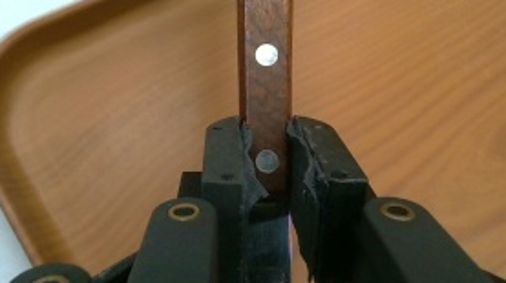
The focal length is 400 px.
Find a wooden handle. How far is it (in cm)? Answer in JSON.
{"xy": [273, 68], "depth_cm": 9.5}
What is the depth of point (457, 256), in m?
0.061
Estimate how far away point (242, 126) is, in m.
0.097
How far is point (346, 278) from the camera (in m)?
0.081
